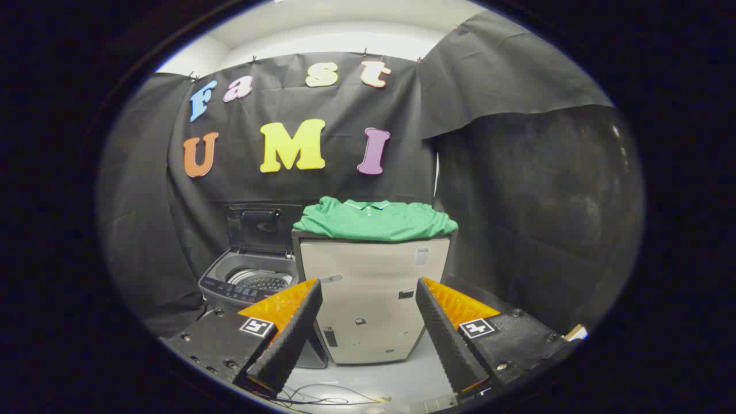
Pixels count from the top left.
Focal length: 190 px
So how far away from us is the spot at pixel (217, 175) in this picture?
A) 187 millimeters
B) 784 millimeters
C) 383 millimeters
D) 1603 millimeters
B

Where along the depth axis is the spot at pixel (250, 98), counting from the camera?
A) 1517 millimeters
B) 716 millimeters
B

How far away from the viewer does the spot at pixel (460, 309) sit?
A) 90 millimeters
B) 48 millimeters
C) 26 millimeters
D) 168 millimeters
A

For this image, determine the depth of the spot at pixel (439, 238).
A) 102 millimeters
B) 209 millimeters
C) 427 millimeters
C

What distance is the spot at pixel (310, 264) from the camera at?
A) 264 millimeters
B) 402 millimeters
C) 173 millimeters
B

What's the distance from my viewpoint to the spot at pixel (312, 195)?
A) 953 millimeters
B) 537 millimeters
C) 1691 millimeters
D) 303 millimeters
A

